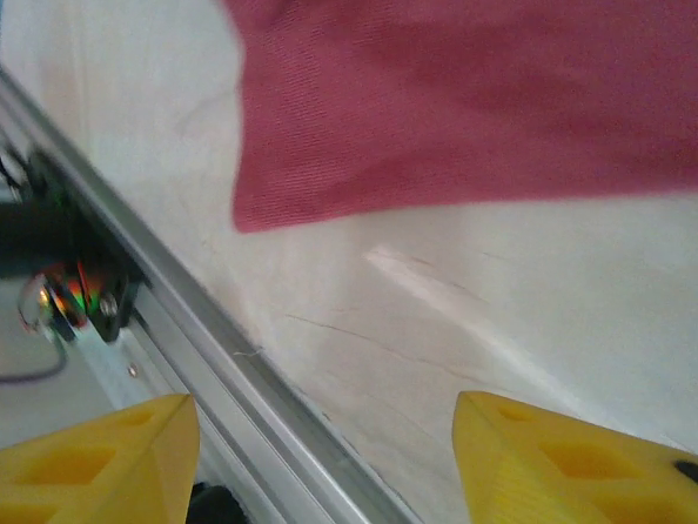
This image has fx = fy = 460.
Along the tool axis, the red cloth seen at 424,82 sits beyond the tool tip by 11 cm.
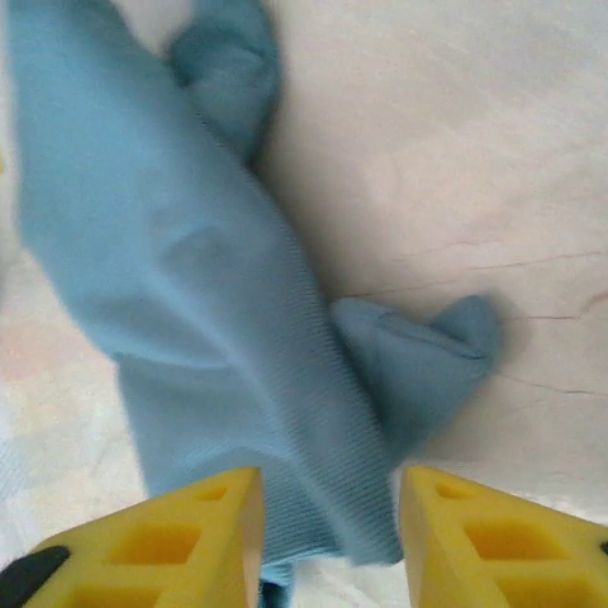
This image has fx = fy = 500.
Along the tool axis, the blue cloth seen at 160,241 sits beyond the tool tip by 10 cm.
